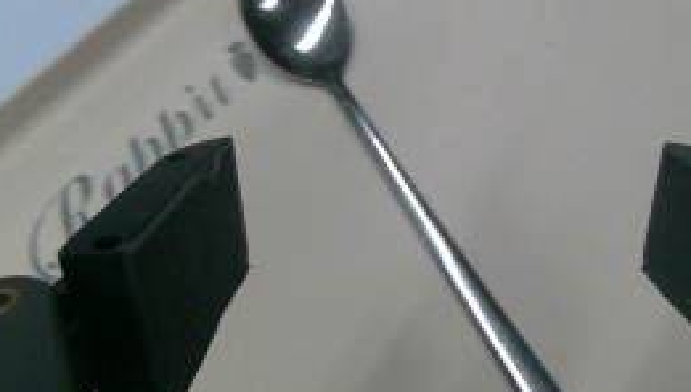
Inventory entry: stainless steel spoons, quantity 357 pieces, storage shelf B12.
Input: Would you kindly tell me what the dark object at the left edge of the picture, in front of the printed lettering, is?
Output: It is a black finger or jaw of the gripper.
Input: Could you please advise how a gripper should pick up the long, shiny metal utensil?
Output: Close the jaws gently across its slim handle, keeping the grip steady because the smooth metal could slip.
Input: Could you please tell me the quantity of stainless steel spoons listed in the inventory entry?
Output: 357 pieces
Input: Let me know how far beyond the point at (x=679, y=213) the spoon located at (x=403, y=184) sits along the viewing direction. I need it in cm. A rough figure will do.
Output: around 9 centimeters
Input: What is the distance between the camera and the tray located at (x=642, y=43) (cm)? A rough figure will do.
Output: around 19 centimeters
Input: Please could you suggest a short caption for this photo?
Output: Metal spoon between black gripper jaws
